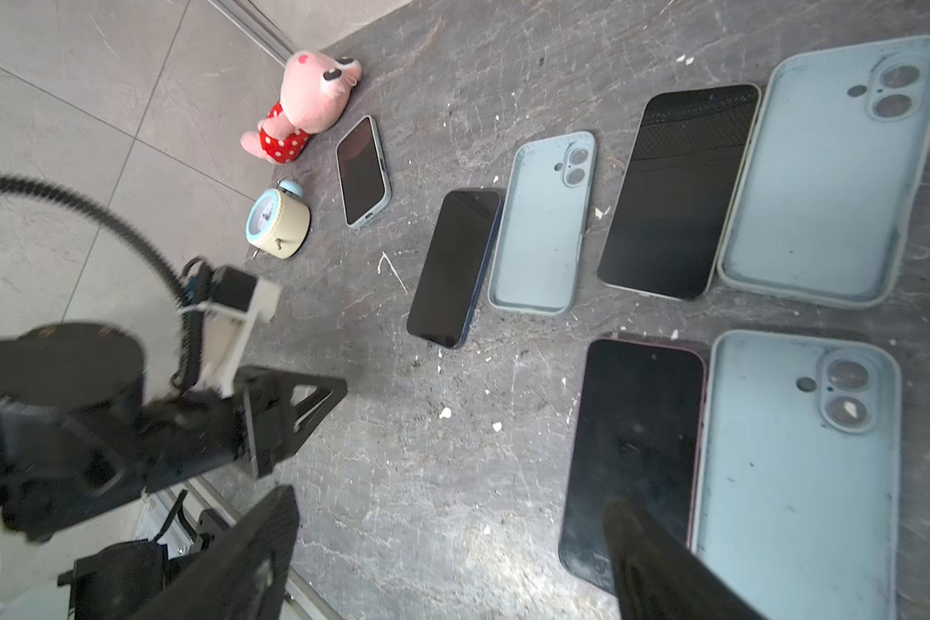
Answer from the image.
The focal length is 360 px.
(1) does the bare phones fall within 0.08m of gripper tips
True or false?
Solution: false
